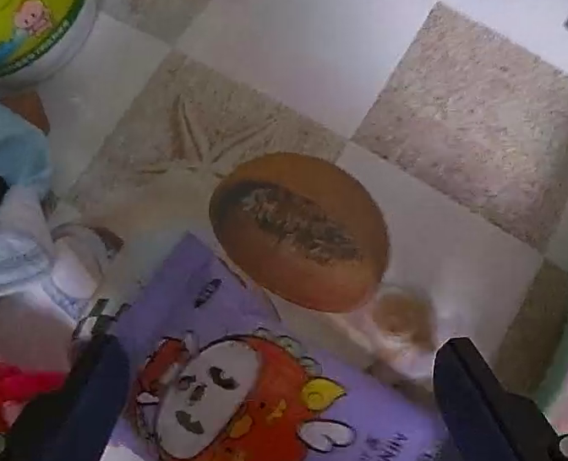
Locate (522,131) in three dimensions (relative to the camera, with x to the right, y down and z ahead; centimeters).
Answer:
(7.3, -3.0, 14.6)

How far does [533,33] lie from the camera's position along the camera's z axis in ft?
0.499

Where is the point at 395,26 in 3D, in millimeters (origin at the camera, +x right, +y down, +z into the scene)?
(36, -65, 156)

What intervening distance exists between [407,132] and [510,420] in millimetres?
92

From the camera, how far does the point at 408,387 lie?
133 millimetres

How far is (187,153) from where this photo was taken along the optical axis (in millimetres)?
151

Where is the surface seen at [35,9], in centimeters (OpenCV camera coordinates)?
(-7.3, -6.4, 13.0)

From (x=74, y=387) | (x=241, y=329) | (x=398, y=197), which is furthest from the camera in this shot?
(x=398, y=197)

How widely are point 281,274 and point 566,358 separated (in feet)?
0.256

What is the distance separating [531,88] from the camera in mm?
148

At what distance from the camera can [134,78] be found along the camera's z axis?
6.24 inches

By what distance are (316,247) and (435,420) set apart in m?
0.057

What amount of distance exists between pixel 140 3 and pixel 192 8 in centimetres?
2.0

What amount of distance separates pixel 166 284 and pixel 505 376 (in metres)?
0.096

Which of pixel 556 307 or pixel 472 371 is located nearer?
pixel 472 371

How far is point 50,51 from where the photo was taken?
0.484ft

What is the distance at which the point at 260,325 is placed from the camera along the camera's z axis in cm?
12.4

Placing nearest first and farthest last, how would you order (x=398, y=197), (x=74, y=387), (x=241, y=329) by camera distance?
(x=74, y=387)
(x=241, y=329)
(x=398, y=197)

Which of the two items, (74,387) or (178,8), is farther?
(178,8)

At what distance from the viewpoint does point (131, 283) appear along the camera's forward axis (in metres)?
0.144

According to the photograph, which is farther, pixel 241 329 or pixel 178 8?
pixel 178 8

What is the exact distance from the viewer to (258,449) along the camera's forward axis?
11.3 centimetres

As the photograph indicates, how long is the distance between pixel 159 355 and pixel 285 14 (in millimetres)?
112
